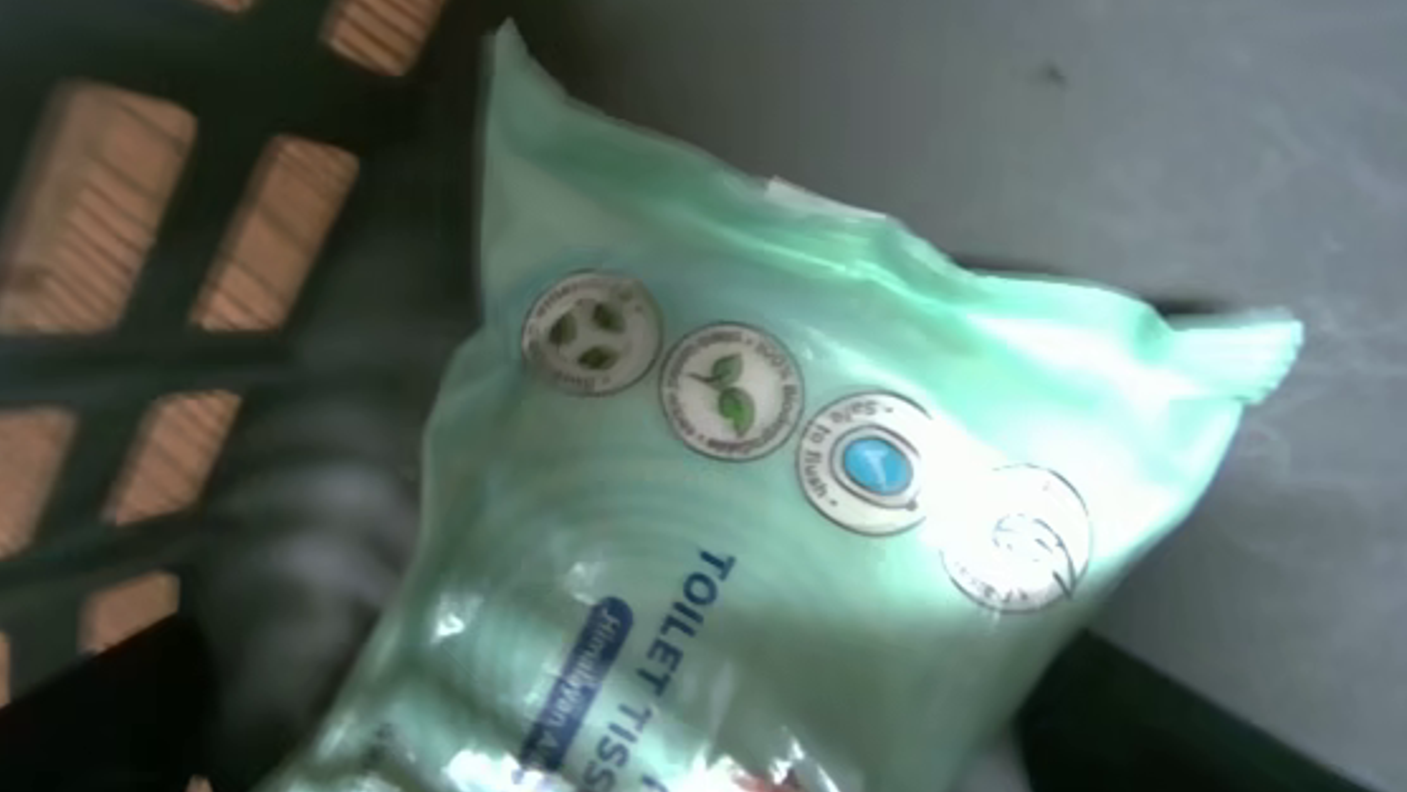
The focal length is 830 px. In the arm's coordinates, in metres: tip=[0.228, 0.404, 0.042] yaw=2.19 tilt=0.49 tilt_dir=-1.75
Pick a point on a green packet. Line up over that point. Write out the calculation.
Green packet: pixel (818, 456)
Spot straight below the gripper: (597, 663)
Error right in the picture ≈ 0.024 m
Error up in the picture ≈ 0.026 m
Picture right, in the arm's axes = (cos(yaw), sin(yaw)) = (cos(2.19), sin(2.19)) = (-0.580, 0.814)
Picture up, in the arm's axes = (-sin(yaw), cos(yaw)) = (-0.814, -0.580)
Move = error right · picture right + error up · picture up = 0.024 · (-0.580, 0.814) + 0.026 · (-0.814, -0.580) = (-0.035, 0.004) m
Goal = tip + move = (0.228, 0.404) + (-0.035, 0.004) = (0.193, 0.408) m
Distance to move = √((-0.035)² + 0.004²) = 0.035 m
Lined up to begin with (within 0.02 m)? 0.035 ≥ 0.02, so no
